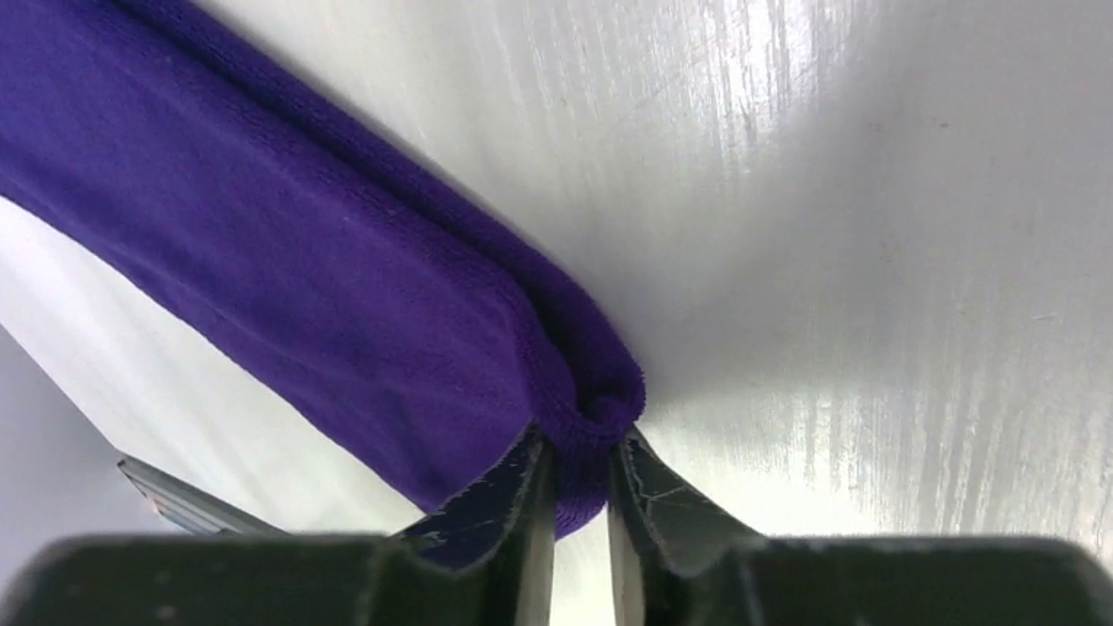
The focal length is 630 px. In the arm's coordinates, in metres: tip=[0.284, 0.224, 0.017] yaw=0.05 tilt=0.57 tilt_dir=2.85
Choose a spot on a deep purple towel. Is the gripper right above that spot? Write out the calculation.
Deep purple towel: at (360, 287)
Spot straight below the gripper: (601, 395)
Gap right in the picture ≈ -0.068 m
Gap up in the picture ≈ 0.014 m
Picture right, in the arm's axes = (cos(yaw), sin(yaw)) = (cos(0.05), sin(0.05)) = (0.999, 0.050)
Picture up, in the arm's axes = (-sin(yaw), cos(yaw)) = (-0.050, 0.999)
Move = gap right · picture right + gap up · picture up = -0.068 · (0.999, 0.050) + 0.014 · (-0.050, 0.999) = (-0.069, 0.011) m
Target = tip + move = (0.284, 0.224) + (-0.069, 0.011) = (0.215, 0.235) m
Length of the move = √((-0.069)² + 0.011²) = 0.070 m
Lined up (within 0.02 m)? 0.070 ≥ 0.02, so no
